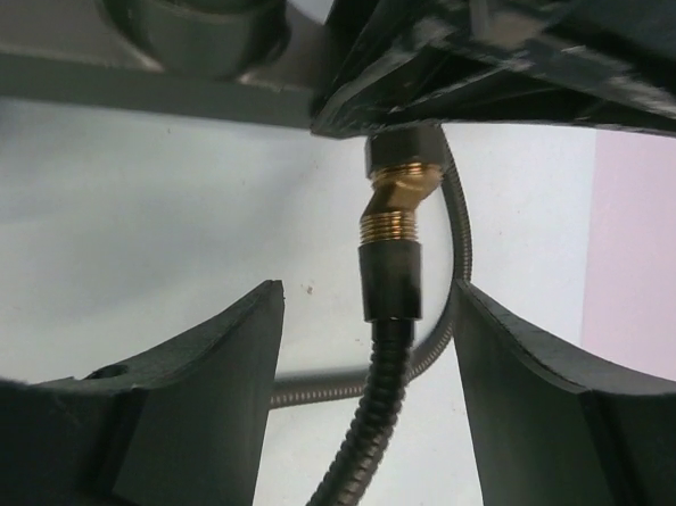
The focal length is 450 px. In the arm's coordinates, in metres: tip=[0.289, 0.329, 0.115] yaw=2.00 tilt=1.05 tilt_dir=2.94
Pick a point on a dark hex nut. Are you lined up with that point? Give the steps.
Dark hex nut: at (413, 144)
Going straight down, the gripper lands at: (365, 286)
Error right in the picture ≈ 0.018 m
Error up in the picture ≈ 0.048 m
Picture right, in the arm's axes = (cos(yaw), sin(yaw)) = (cos(2.00), sin(2.00)) = (-0.416, 0.909)
Picture up, in the arm's axes = (-sin(yaw), cos(yaw)) = (-0.909, -0.416)
Move = error right × picture right + error up × picture up = 0.018 × (-0.416, 0.909) + 0.048 × (-0.909, -0.416) = (-0.051, -0.004) m
New position = tip + move = (0.289, 0.329) + (-0.051, -0.004) = (0.238, 0.325) m
Length of the move = √((-0.051)² + (-0.004)²) = 0.051 m
Lined up (within 0.02 m)? 0.051 ≥ 0.02, so no
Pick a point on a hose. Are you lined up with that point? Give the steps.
Hose: at (291, 391)
Going straight down, the gripper lands at: (365, 286)
Error right in the picture ≈ 0.032 m (measured parallel to the ground, though from here the point appears left of the landing spot)
Error up in the picture ≈ -0.079 m
Picture right, in the arm's axes = (cos(yaw), sin(yaw)) = (cos(2.00), sin(2.00)) = (-0.416, 0.909)
Picture up, in the arm's axes = (-sin(yaw), cos(yaw)) = (-0.909, -0.416)
Move = error right × picture right + error up × picture up = 0.032 × (-0.416, 0.909) + (-0.079) × (-0.909, -0.416) = (0.058, 0.062) m
New position = tip + move = (0.289, 0.329) + (0.058, 0.062) = (0.347, 0.391) m
Length of the move = √(0.058² + 0.062²) = 0.085 m
Lined up (within 0.02 m)? 0.085 ≥ 0.02, so no
